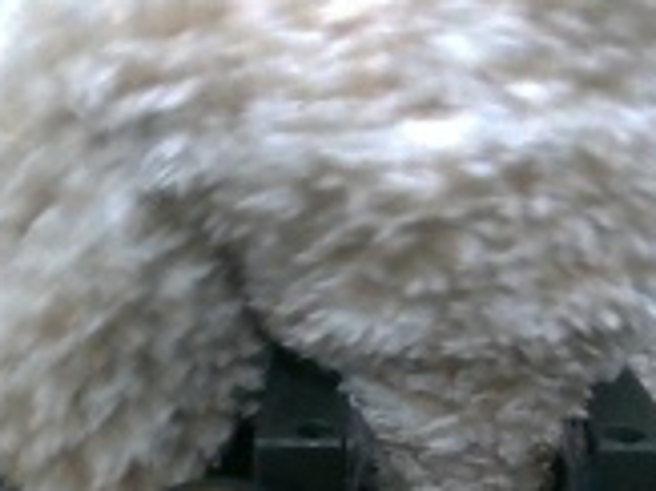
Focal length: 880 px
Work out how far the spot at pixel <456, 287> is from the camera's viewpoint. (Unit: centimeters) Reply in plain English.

From the lens, the spot at pixel <456, 287> is about 8.2 centimeters away.

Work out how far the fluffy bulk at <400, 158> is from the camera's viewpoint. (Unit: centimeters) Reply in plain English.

From the lens, the fluffy bulk at <400, 158> is about 8.1 centimeters away.

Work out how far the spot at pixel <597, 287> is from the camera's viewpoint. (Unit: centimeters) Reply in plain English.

From the lens, the spot at pixel <597, 287> is about 8.3 centimeters away.

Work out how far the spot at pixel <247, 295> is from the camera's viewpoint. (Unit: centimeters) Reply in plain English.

From the lens, the spot at pixel <247, 295> is about 8.9 centimeters away.

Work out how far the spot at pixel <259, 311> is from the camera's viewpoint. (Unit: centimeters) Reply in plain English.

From the lens, the spot at pixel <259, 311> is about 8.9 centimeters away.

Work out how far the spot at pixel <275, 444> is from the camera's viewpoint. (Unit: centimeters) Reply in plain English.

From the lens, the spot at pixel <275, 444> is about 7.8 centimeters away.

